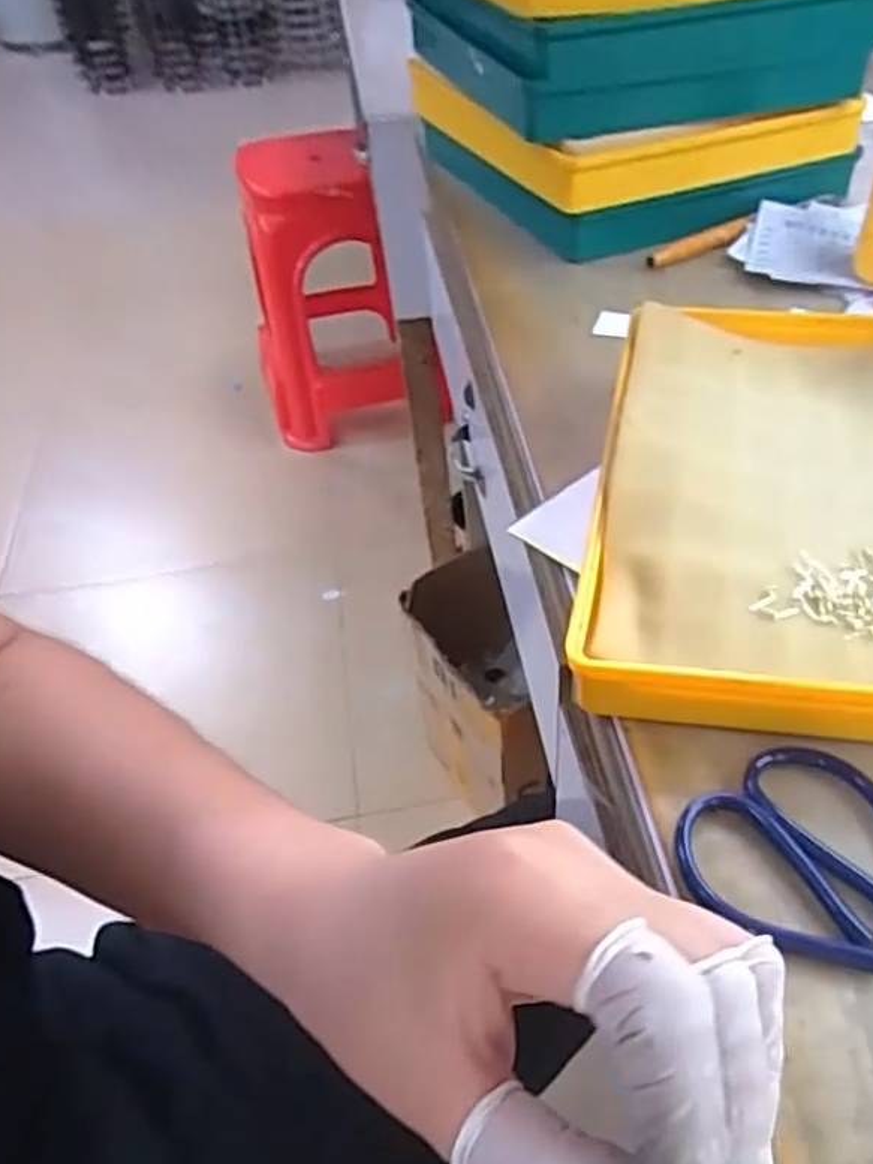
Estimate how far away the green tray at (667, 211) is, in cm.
69.8
